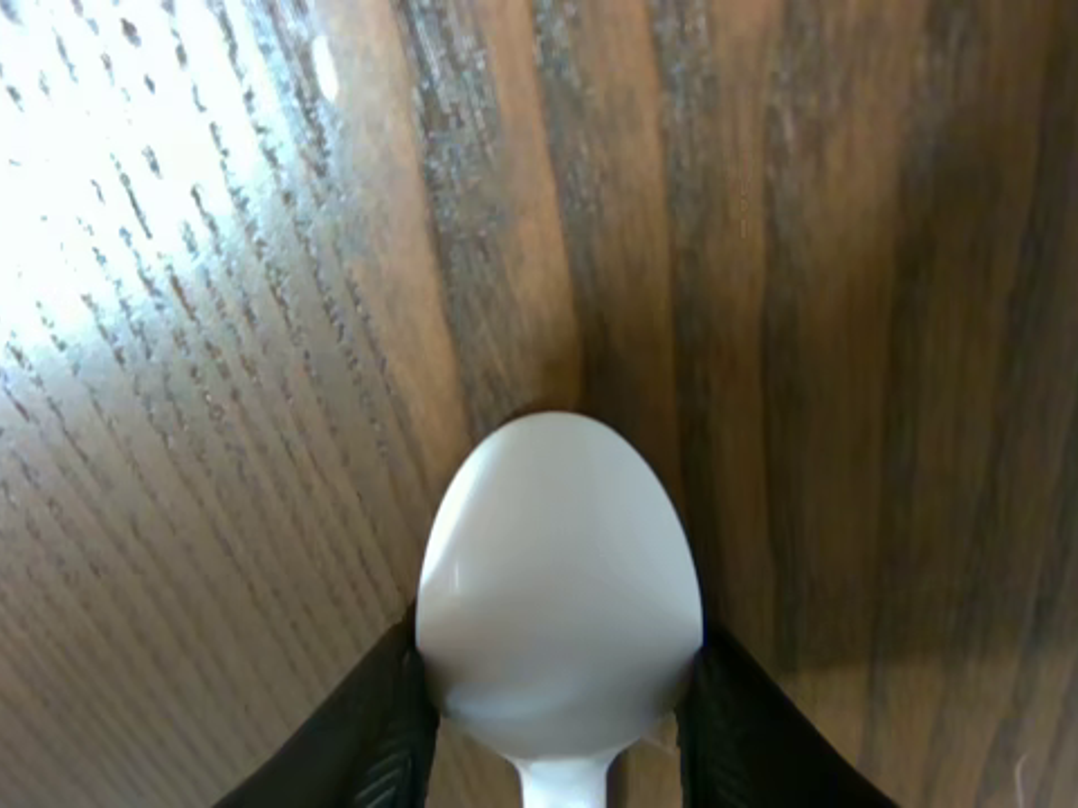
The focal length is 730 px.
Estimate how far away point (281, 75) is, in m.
0.062
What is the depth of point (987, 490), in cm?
8.3
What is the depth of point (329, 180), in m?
0.066
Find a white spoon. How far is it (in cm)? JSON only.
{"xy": [560, 602], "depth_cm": 7.9}
